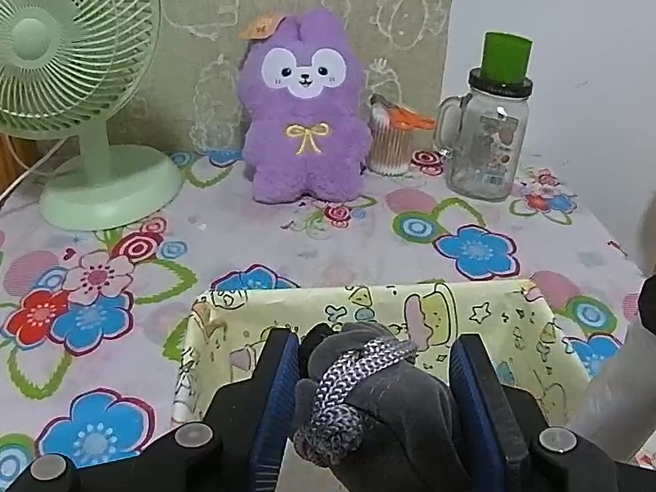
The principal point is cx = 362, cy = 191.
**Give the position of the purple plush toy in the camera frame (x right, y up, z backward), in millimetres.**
(-72, 141, -497)

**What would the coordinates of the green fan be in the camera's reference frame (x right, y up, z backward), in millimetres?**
(-248, 156, -295)

